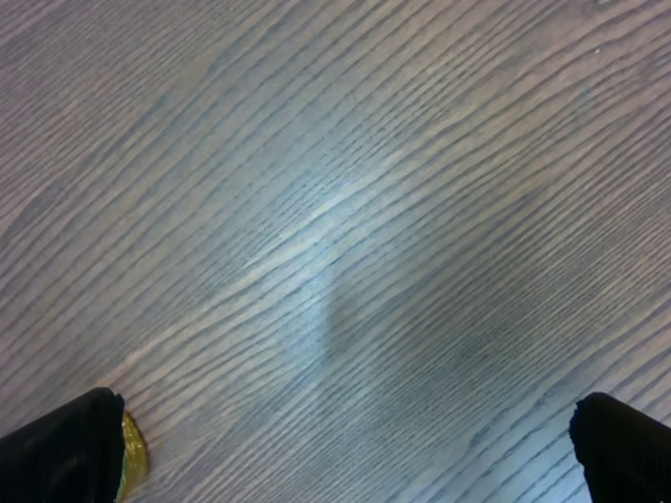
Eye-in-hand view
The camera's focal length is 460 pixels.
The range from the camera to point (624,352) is 25.5 cm.
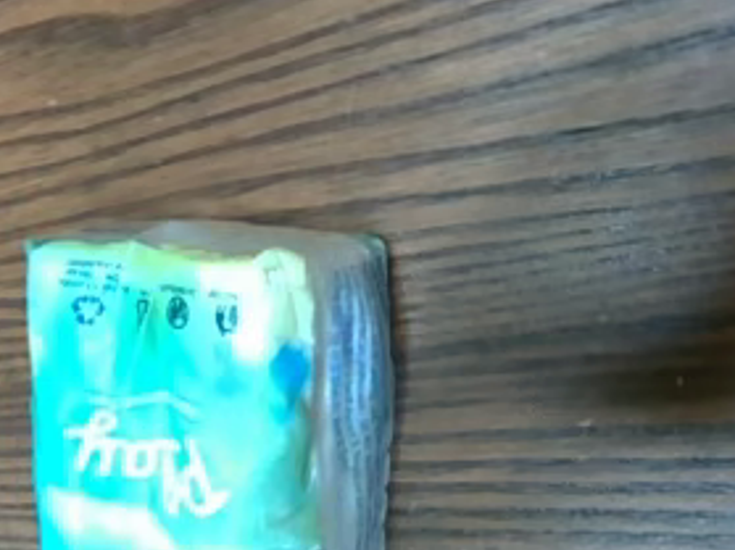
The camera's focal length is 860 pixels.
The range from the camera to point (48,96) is 15.1 cm.
